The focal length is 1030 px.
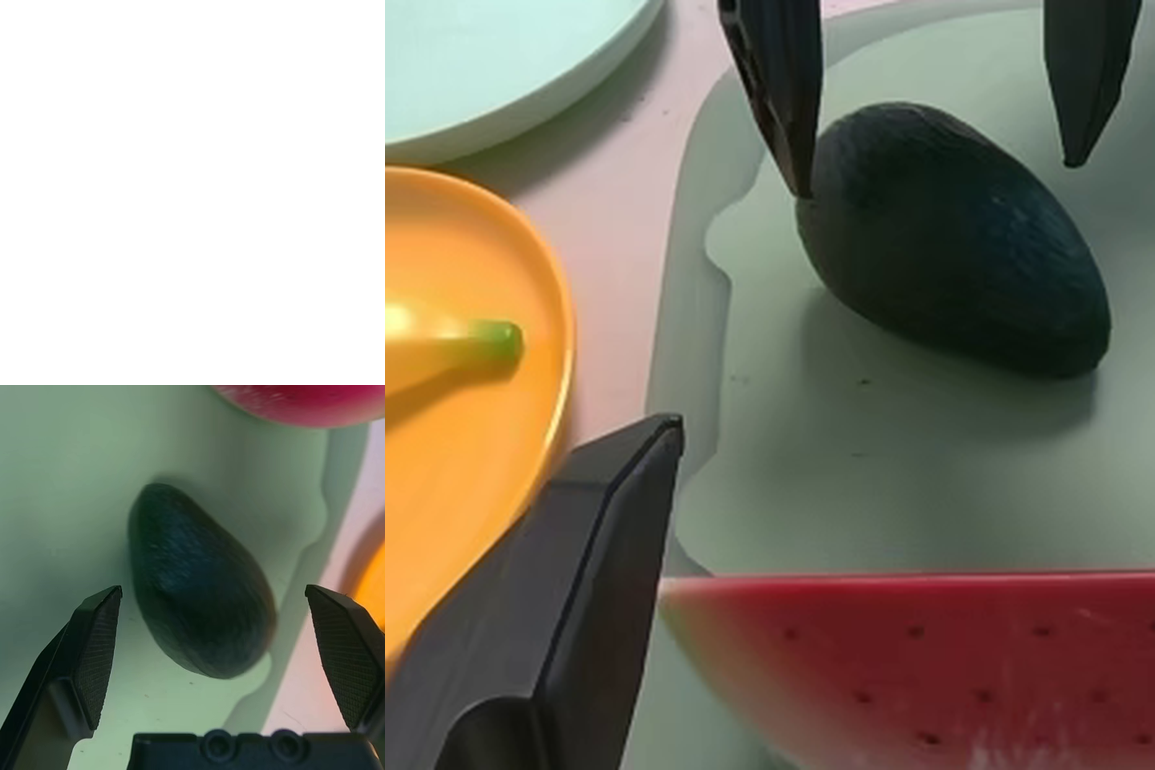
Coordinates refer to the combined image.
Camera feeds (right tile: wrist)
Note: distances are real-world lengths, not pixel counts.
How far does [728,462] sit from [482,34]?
22.8cm

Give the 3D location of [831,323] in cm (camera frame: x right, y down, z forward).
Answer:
(1.9, -1.8, 29.6)

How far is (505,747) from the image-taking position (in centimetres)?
8.1

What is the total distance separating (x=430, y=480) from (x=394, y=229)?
0.312 feet

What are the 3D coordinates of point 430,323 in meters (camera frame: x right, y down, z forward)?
(-0.097, -0.018, 0.310)

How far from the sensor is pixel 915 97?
34.8cm

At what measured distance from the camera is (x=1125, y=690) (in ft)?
0.479

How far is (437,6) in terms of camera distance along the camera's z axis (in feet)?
1.399

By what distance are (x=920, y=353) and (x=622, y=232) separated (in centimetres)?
11.4

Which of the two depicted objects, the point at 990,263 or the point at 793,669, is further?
the point at 990,263

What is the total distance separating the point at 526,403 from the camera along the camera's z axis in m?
0.296

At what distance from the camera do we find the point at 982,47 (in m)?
0.356

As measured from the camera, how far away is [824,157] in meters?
0.271

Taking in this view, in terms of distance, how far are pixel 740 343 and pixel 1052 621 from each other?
172 mm

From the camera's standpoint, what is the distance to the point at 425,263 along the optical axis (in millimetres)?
336

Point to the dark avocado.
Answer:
(959,239)

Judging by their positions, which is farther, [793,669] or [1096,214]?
[1096,214]
